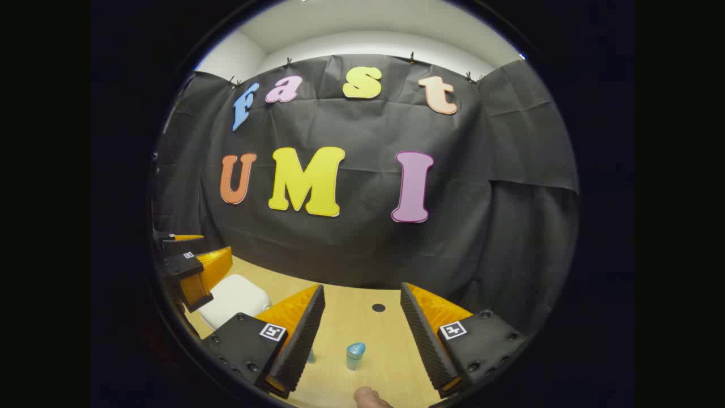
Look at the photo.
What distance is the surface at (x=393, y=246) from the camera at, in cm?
Looks like 63.9 cm.
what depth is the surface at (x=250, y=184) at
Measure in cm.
I'd say 63.0 cm.
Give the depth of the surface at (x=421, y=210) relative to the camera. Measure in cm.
Looks like 59.5 cm.
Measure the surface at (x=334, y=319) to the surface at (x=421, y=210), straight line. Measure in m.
I get 0.473 m.
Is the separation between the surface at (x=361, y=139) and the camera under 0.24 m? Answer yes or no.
no
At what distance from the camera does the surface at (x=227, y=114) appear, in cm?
It's 58.0 cm away.
